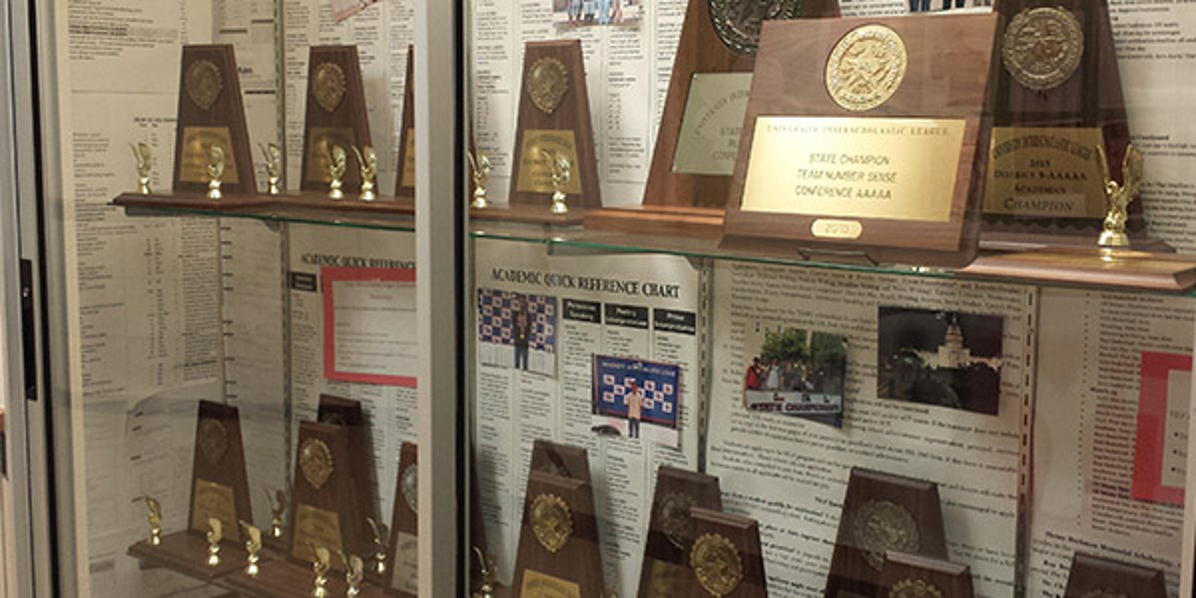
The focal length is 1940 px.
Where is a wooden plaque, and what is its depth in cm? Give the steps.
Location: (866, 138)
Edge pixels: (724, 236), (995, 32)
Span in pixels = √((995 − 724)² + (236 − 32)²) = 339 px
Real span ≈ 34.2 cm
Depth = focal length × real span / span in pixels = 1940 × 34.2 / 339 = 195.7 cm
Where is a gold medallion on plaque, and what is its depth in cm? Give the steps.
Location: (866, 66)
Edge pixels: (842, 104), (892, 30)
Span in pixels = √((892 − 842)² + (104 − 30)²) = 89 px
Real span ≈ 9.1 cm
Depth = focal length × real span / span in pixels = 1940 × 9.1 / 89 = 198.4 cm
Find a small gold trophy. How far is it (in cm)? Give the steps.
Location: (1119, 196)
Edge pixels: (1113, 246), (1129, 146)
Span in pixels = √((1129 − 1113)² + (246 − 146)²) = 101 px
Real span ≈ 9.9 cm
Depth = focal length × real span / span in pixels = 1940 × 9.9 / 101 = 190.2 cm
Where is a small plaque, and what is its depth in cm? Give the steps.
Location: (854, 166)
Edge pixels: (748, 166), (955, 170)
Span in pixels = √((955 − 748)² + (170 − 166)²) = 207 px
Real span ≈ 20.9 cm
Depth = focal length × real span / span in pixels = 1940 × 20.9 / 207 = 195.9 cm
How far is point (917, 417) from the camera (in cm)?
208.0
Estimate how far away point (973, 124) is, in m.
1.904
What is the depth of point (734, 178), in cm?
205.2
